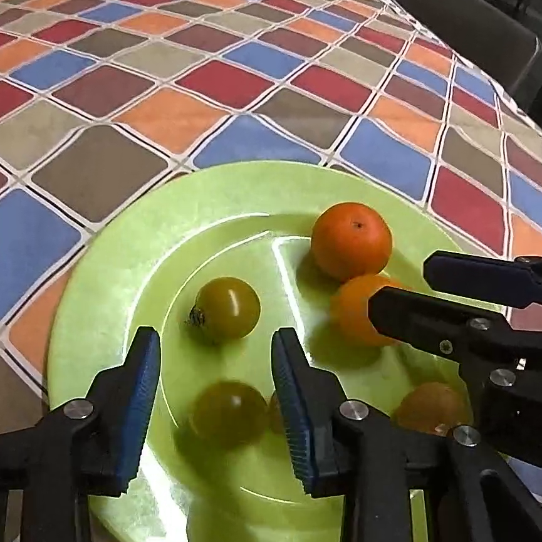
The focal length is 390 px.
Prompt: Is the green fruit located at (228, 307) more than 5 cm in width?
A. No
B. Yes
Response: A.

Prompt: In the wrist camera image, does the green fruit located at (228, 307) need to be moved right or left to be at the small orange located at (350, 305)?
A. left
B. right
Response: B.

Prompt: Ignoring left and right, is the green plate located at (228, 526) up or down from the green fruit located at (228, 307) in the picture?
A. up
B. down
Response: B.

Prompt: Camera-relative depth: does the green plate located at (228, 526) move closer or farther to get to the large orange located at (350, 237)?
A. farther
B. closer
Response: A.

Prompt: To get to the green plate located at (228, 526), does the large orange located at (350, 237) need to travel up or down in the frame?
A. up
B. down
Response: B.

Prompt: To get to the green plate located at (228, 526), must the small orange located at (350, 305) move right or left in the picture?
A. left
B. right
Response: A.

